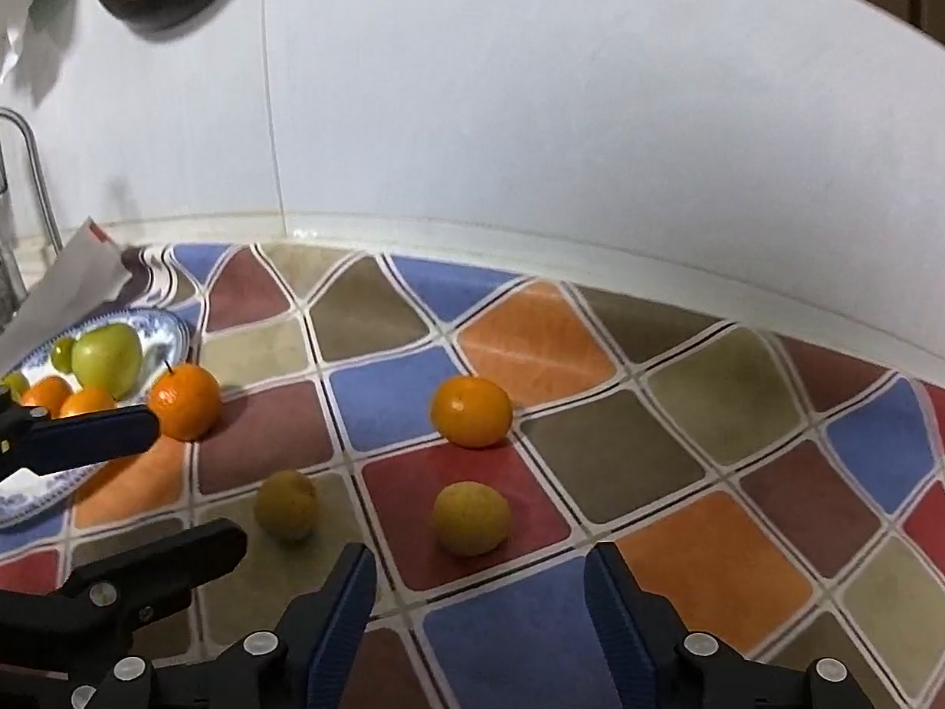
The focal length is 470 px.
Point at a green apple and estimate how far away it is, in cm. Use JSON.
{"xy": [104, 356], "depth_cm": 21.0}
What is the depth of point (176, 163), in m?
0.30
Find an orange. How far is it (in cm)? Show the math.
Location: (470, 411)
Edges: (431, 402), (510, 422)
Size in the image = sqrt((510 - 431)^2 + (422 - 402)^2) = 81 px
Physical size ≈ 3.6 cm
Distance from the camera = focal length * physical size / size in the image = 470 * 3.6 / 81 = 20.9 cm
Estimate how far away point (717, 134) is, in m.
0.18
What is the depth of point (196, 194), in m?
0.31
